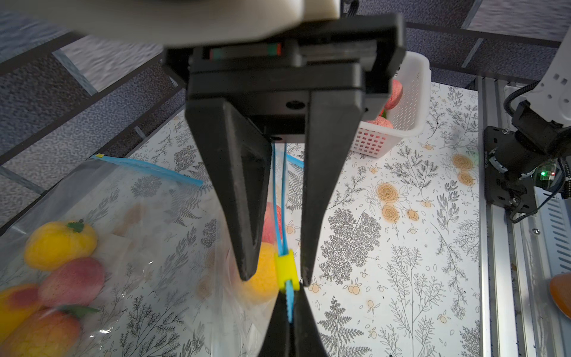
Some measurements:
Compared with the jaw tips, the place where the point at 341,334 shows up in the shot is lower.
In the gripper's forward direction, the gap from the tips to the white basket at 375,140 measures 295 millimetres.
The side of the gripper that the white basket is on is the right.
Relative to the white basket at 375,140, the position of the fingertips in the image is lower.
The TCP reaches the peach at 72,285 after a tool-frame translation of 291 millimetres left, 155 millimetres down and 116 millimetres forward.
